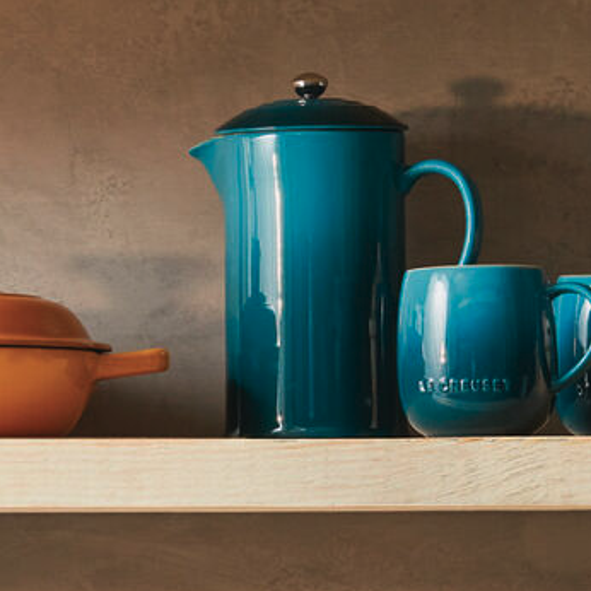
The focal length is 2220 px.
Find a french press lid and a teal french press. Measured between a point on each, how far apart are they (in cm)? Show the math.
French press lid: pixel (311, 111), depth ≈ 136.7 cm
Teal french press: pixel (315, 262), depth ≈ 135.1 cm
Difference across the image ≈ 9.2 cm
Depth difference = 136.7 - 135.1 = 1.6 cm
Straight-line distance = √(difference across the image² + depth difference²) = √(9.2² + 1.6²) = 9.3 cm
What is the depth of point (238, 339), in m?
1.373
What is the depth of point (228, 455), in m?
1.271
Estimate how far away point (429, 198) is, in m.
1.510
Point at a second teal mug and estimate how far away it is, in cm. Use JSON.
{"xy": [485, 349], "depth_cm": 129.5}
